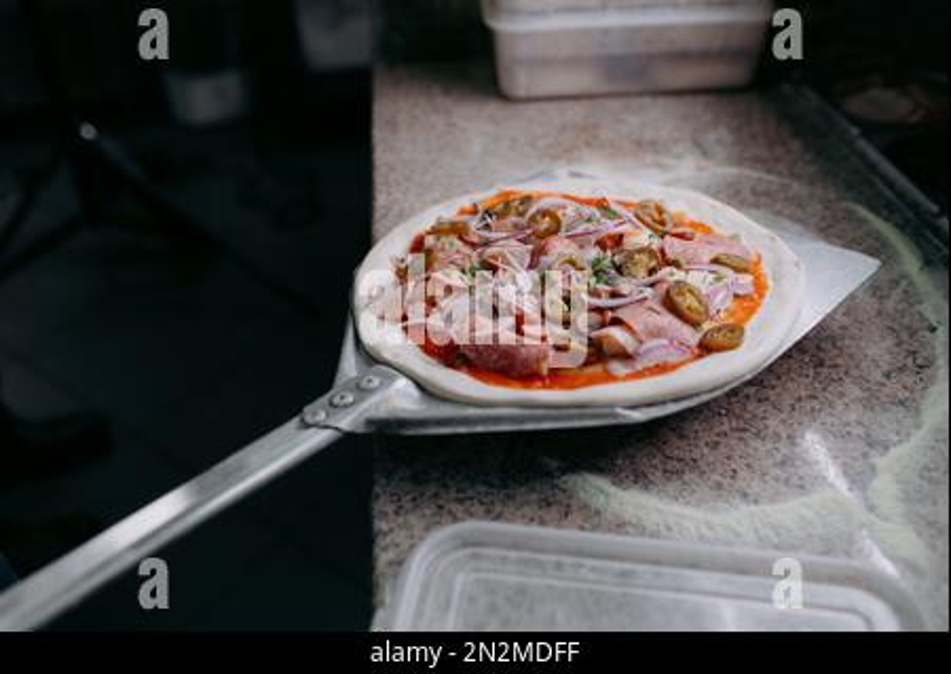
What would a ruler say the sliced ham topping at (702, 248) is, lengthwise? Report lengths in millimeters. Number only.
65
Which is at a greater distance from the camera, the plastic container lid at (626, 586) or the sliced ham topping at (702, 248)?
sliced ham topping
Grasp planning: width of the red onion slice at (660, 353)? Report lengths in millimeters. Number only.
16
